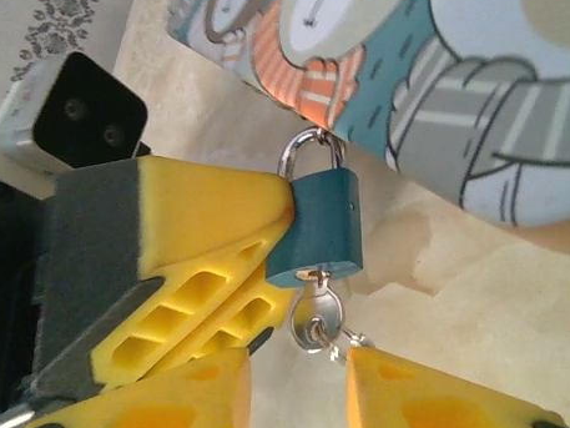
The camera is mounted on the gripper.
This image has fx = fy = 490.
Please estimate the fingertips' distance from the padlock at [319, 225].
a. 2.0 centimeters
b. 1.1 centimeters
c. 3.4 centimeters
c
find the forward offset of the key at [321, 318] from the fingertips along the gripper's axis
2.1 centimeters
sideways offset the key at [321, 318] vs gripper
right: 0.5 centimeters
